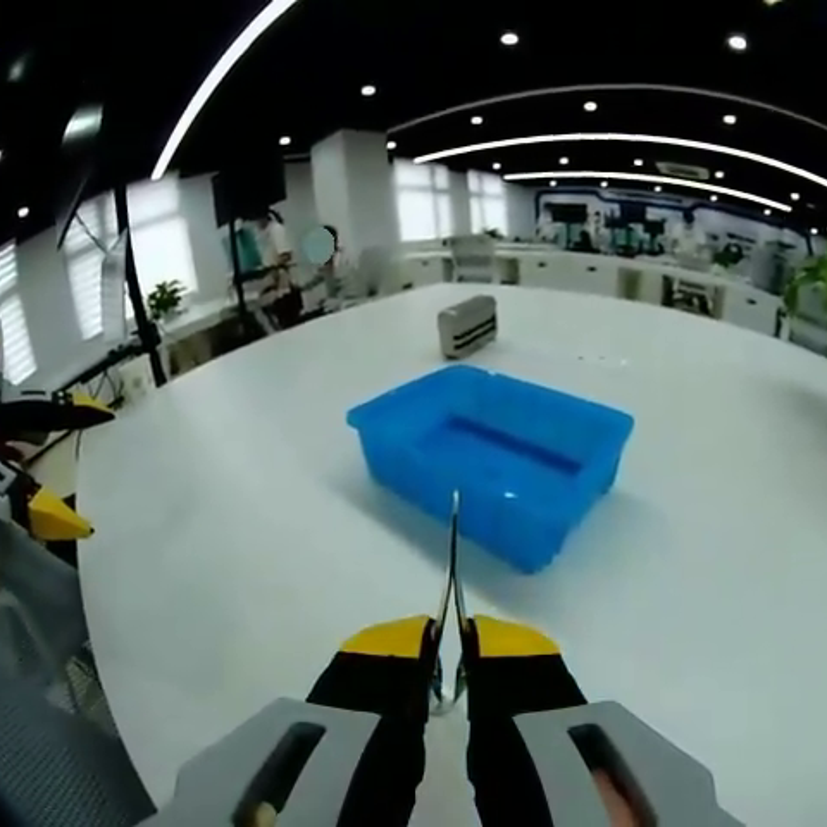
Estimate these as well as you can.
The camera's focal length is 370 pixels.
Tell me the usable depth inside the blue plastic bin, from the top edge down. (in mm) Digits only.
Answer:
49
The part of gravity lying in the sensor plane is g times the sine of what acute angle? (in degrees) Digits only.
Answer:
63
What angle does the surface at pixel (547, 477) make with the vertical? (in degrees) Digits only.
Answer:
88
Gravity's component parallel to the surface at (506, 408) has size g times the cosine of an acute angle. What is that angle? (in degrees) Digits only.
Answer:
9
